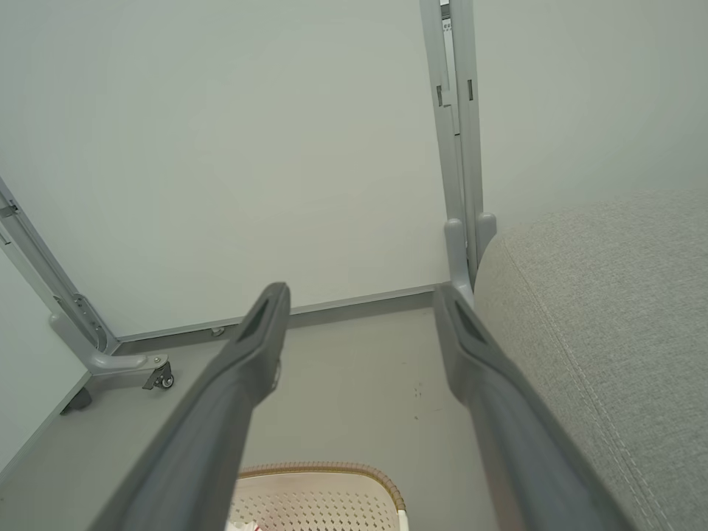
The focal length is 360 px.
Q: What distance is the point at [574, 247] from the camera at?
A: 15.6 inches
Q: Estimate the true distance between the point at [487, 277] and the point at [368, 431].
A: 14.3 inches
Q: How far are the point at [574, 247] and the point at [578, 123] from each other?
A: 16.1 inches
